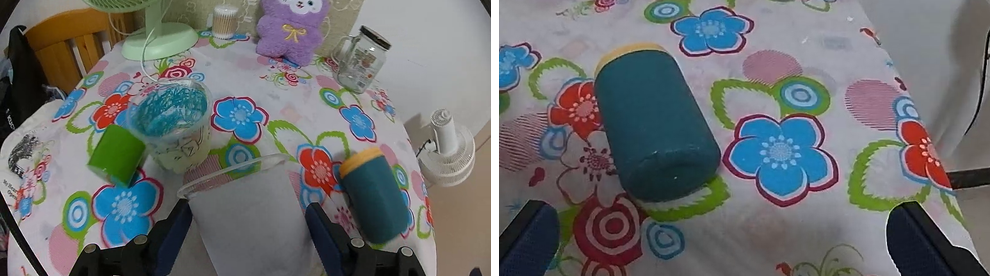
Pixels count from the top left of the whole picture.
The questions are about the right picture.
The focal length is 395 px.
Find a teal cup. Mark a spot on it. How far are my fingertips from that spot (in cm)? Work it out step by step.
Where the fingertips would meet: at (725, 201), depth: about 12.9 cm
Teal cup: at (655, 122), depth: about 23.5 cm
Ahead = object depth - fingertip depth = 23.5 - 12.9 = 10.6 cm
Right of the fingertips: about -4.2 cm
Down from the fingertips: about -1.8 cm
Distance = sqrt(ahead^2 + right^2 + down^2) = sqrt(10.6^2 + (-4.2)^2 + (-1.8)^2) = 11.5 cm
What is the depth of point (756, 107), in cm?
31.9
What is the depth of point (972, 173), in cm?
103.6
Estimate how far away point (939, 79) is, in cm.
76.8
